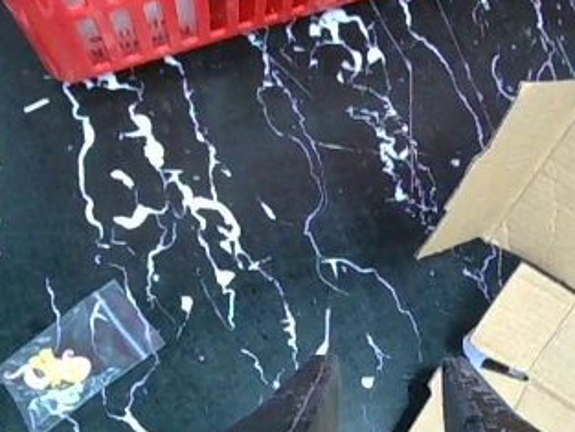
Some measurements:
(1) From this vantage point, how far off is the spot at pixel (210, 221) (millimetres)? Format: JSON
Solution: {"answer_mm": 350}
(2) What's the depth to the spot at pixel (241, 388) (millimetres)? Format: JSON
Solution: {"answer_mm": 322}
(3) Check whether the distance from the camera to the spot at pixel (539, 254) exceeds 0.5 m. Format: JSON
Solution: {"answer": false}
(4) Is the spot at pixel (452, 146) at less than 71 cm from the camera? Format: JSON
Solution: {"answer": true}
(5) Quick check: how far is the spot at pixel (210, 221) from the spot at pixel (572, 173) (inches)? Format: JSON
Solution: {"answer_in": 6.6}
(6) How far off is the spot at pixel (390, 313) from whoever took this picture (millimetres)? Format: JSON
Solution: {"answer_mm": 340}
